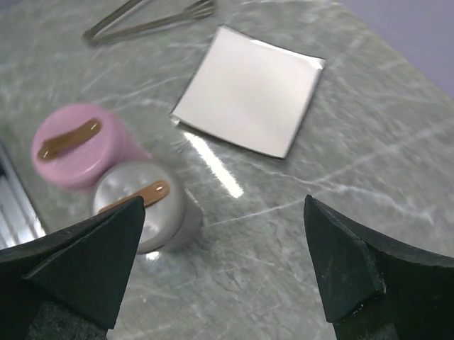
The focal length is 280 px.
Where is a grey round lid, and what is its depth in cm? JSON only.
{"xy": [128, 177], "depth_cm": 31.3}
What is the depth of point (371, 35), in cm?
54.6
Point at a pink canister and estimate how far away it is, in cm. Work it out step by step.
Pixel: (81, 141)
Opposite edges: (36, 169), (121, 124)
Size in pixels = √((121 − 36)² + (169 − 124)²) = 96 px
Actual size ≈ 11.0 cm
Depth = focal length × actual size / size in pixels = 280 × 11.0 / 96 = 32.1 cm
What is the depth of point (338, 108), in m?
0.504
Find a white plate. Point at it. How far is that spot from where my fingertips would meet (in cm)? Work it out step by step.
Where the fingertips would meet: at (222, 203), depth ≈ 14.9 cm
White plate: at (248, 95), depth ≈ 50.4 cm
Ahead = object depth − fingertip depth = 50.4 − 14.9 = 35.5 cm
Right of the fingertips ≈ 3.5 cm
Down from the fingertips ≈ -15.1 cm
Straight-line distance = √(ahead² + right² + down²) = √(35.5² + 3.5² + (-15.1)²) = 38.7 cm
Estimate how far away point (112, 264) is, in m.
0.111
